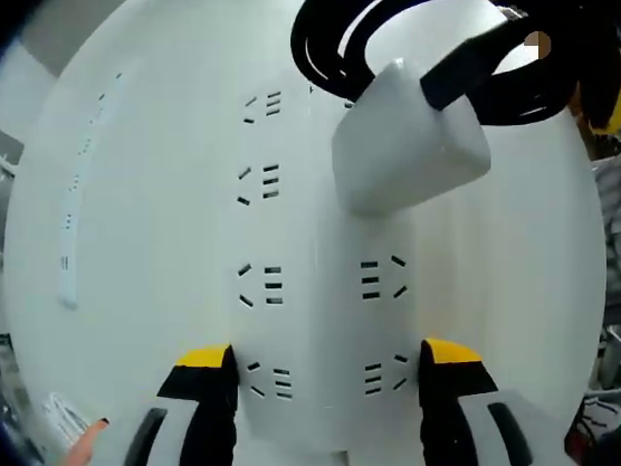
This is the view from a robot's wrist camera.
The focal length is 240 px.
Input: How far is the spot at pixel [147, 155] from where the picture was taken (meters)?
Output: ~0.147 meters
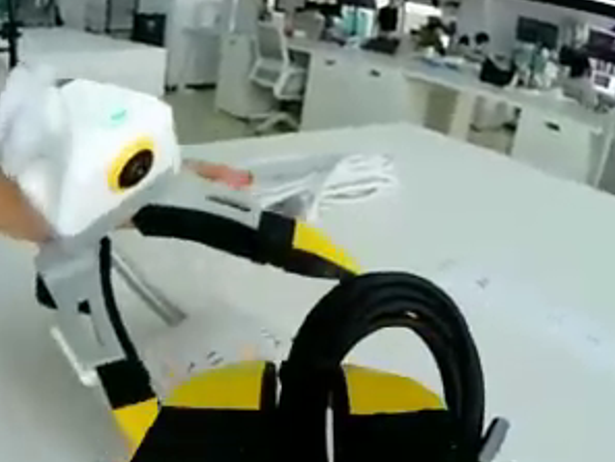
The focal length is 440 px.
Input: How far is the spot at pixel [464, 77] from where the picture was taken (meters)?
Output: ~2.763 meters
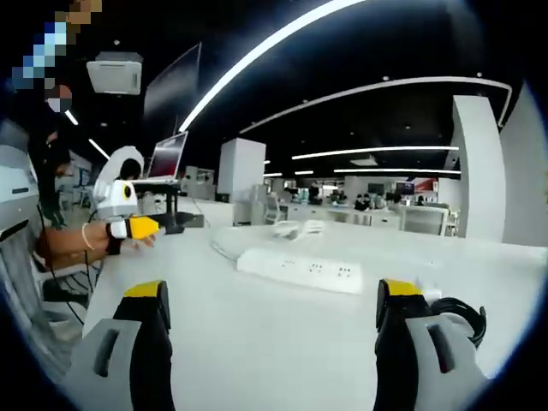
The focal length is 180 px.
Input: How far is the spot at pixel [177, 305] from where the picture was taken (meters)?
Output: ~0.171 meters
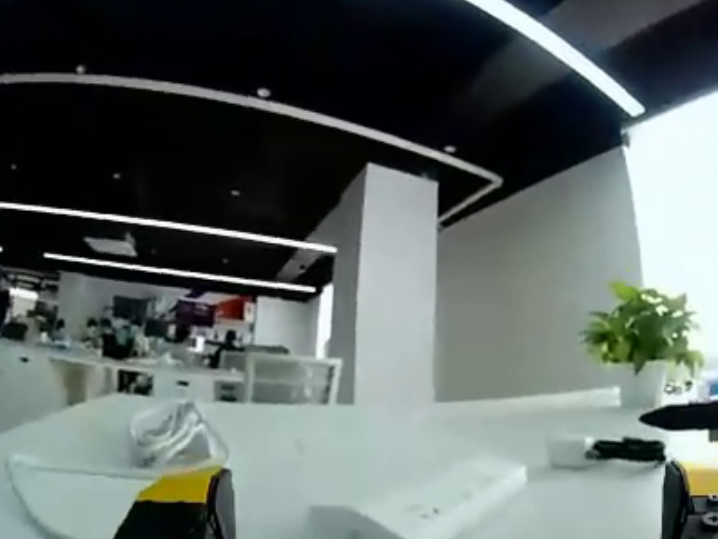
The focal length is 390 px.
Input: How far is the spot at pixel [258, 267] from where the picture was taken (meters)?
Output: ~6.123 meters
